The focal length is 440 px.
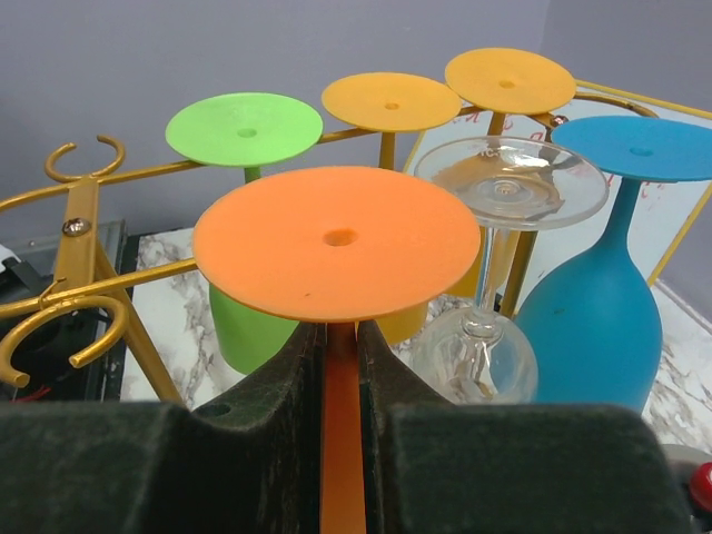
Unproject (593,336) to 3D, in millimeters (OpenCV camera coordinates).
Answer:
(117, 33, 216)

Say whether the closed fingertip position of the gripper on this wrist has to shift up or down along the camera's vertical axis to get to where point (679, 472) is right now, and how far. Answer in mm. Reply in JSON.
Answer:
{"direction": "down", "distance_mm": 157}

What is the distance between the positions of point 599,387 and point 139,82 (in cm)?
65.4

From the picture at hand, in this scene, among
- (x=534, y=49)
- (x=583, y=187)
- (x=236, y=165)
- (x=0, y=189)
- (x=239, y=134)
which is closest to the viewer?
(x=583, y=187)

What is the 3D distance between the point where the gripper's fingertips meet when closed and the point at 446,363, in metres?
0.087

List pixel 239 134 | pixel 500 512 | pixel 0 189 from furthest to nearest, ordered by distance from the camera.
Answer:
pixel 0 189 > pixel 239 134 > pixel 500 512

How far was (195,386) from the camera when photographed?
0.492 metres

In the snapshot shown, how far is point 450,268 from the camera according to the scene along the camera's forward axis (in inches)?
4.00

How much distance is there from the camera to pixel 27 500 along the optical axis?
29mm

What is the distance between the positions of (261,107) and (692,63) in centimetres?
54.6

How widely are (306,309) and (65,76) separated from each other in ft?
2.175

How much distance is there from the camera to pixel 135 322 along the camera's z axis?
7.75 inches

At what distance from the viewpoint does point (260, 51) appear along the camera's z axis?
619 mm

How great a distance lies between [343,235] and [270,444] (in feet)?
0.236

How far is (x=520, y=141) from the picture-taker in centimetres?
18.0

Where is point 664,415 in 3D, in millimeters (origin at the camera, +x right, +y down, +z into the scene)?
(325, 155, 459)

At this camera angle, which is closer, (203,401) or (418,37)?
(203,401)

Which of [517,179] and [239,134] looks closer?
[517,179]

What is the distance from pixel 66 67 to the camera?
0.562 metres

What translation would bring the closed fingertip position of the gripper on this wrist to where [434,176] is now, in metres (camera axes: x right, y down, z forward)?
(0.034, -0.055, 0.016)

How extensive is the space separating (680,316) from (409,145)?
48.8cm

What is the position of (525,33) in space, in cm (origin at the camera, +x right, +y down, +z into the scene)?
(27.8, -39.5, 72.1)

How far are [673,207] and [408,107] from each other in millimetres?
372

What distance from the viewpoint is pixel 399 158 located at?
79.4cm

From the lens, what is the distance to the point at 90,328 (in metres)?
0.540

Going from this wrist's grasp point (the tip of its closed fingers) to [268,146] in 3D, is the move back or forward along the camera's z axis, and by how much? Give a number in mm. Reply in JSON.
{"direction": "forward", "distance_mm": 52}
